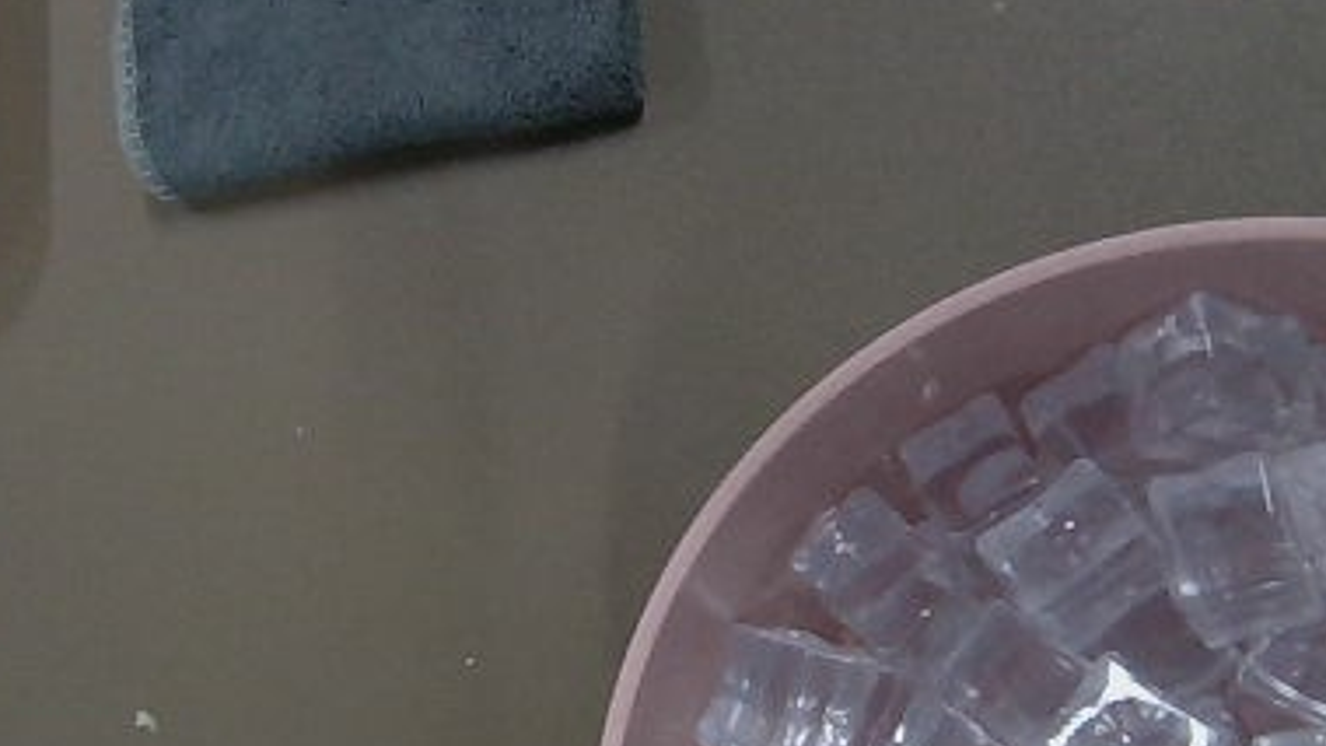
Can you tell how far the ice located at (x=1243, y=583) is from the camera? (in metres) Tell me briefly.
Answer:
Measured from the camera, the ice located at (x=1243, y=583) is 0.262 m away.
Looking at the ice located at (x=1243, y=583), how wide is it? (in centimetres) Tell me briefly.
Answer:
The true width of the ice located at (x=1243, y=583) is 1.9 cm.
